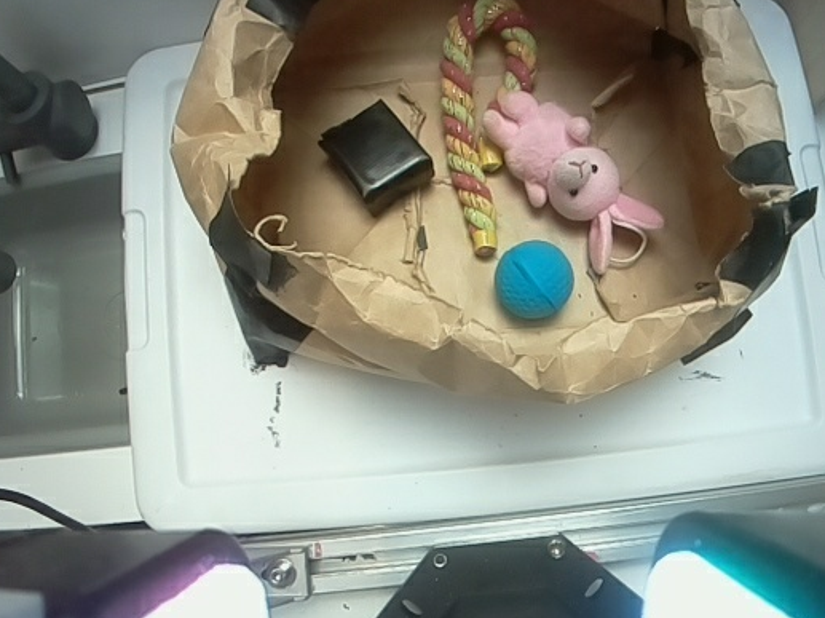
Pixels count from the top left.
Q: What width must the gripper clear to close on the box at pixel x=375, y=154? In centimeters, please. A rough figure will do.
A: About 4 cm, judging by the image.
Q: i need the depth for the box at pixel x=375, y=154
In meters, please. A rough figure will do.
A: Maybe 0.27 m.
